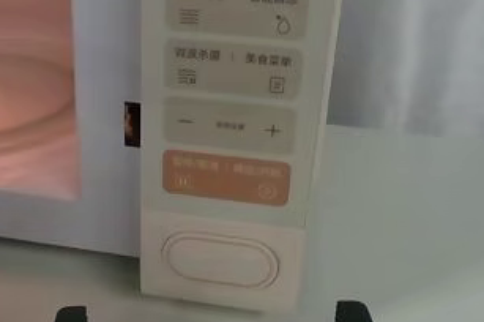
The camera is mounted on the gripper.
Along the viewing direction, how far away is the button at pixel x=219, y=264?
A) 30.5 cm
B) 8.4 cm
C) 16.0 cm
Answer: A
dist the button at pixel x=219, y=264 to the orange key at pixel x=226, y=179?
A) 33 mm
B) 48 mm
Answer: B
